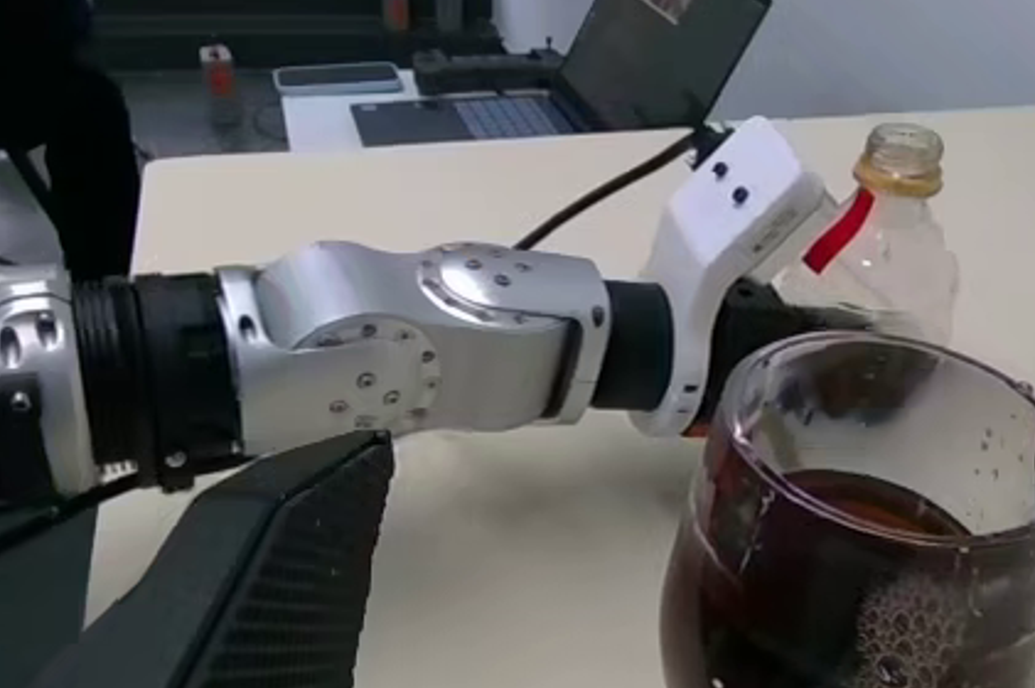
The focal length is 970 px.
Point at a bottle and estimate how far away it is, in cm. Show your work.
Position in the image: (883, 259)
Edge pixels: (860, 311), (919, 126)
Size in pixels = √((919 - 860)² + (311 - 126)²) = 194 px
Actual size ≈ 8.1 cm
Distance = focal length · actual size / size in pixels = 970 · 8.1 / 194 = 40.5 cm
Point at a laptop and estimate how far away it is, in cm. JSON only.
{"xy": [669, 25], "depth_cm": 107.2}
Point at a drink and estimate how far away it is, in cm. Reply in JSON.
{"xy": [851, 664], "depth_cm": 15.5}
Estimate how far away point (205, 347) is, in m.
0.27
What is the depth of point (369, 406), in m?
0.30
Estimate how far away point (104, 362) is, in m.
0.26
